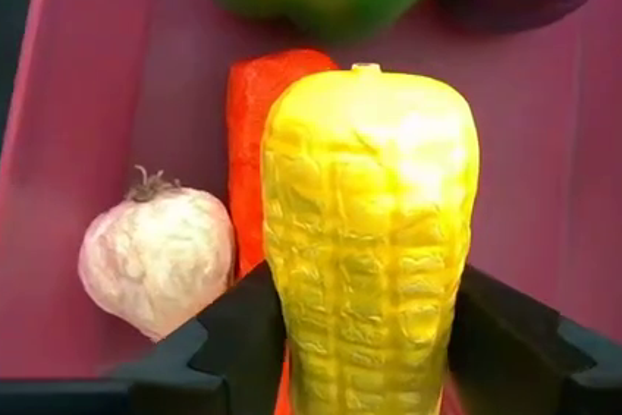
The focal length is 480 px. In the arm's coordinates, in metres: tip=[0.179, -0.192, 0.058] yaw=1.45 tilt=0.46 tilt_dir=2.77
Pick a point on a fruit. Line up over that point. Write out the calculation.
Fruit: pixel (370, 150)
Where the gripper would land: (373, 283)
Gap right in the picture ≈ -0.009 m
Gap up in the picture ≈ 0.023 m
Picture right, in the arm's axes = (cos(yaw), sin(yaw)) = (cos(1.45), sin(1.45)) = (0.121, 0.993)
Picture up, in the arm's axes = (-sin(yaw), cos(yaw)) = (-0.993, 0.121)
Move = gap right * picture right + gap up * picture up = -0.009 * (0.121, 0.993) + 0.023 * (-0.993, 0.121) = (-0.024, -0.006) m
New position = tip + move = (0.179, -0.192) + (-0.024, -0.006) = (0.155, -0.198) m
Length of the move = sqrt((-0.024)^2 + (-0.006)^2) = 0.025 m
Lined up to begin with (within 0.02 m)? 0.025 >= 0.02, so no
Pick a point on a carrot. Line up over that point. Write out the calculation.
Carrot: pixel (266, 74)
Where the gripper would land: (373, 283)
Gap right in the picture ≈ -0.025 m
Gap up in the picture ≈ 0.058 m
Picture right, in the arm's axes = (cos(yaw), sin(yaw)) = (cos(1.45), sin(1.45)) = (0.121, 0.993)
Picture up, in the arm's axes = (-sin(yaw), cos(yaw)) = (-0.993, 0.121)
Move = gap right * picture right + gap up * picture up = -0.025 * (0.121, 0.993) + 0.058 * (-0.993, 0.121) = (-0.061, -0.018) m
New position = tip + move = (0.179, -0.192) + (-0.061, -0.018) = (0.118, -0.210) m
Length of the move = sqrt((-0.061)^2 + (-0.018)^2) = 0.064 m
Lined up to begin with (within 0.02 m)? 0.064 >= 0.02, so no
